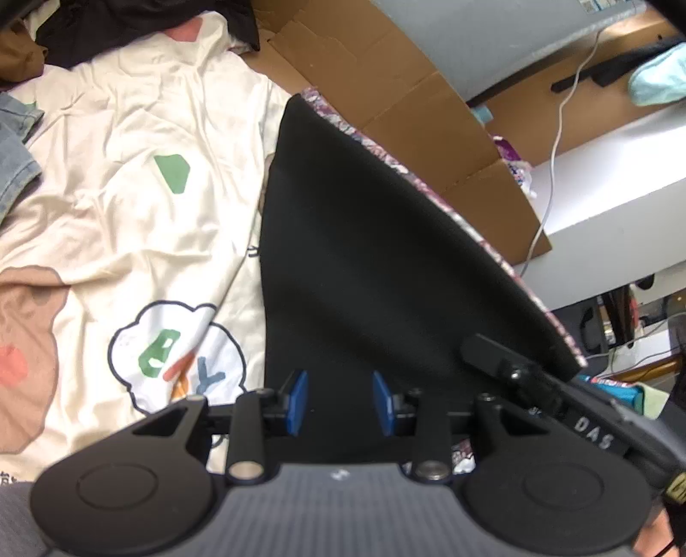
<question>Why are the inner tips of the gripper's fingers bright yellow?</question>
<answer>The inner tips are blue, not yellow.</answer>
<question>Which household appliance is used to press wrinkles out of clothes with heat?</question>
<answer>An iron</answer>
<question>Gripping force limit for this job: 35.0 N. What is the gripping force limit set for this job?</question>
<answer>35.0 N</answer>
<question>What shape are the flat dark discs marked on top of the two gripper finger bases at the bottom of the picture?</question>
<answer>Round</answer>
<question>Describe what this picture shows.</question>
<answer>A gripper with two blue-tipped fingers is over a bed with a cream printed sheet and a dark flat item with a patterned edge, near an open cardboard box and some clutter.</answer>
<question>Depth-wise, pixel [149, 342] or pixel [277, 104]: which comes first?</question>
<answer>pixel [149, 342]</answer>
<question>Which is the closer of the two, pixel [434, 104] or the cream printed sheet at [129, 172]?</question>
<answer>the cream printed sheet at [129, 172]</answer>
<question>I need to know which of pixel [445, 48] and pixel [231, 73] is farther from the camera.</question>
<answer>pixel [445, 48]</answer>
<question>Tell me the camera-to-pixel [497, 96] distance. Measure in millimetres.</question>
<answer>around 650 millimeters</answer>
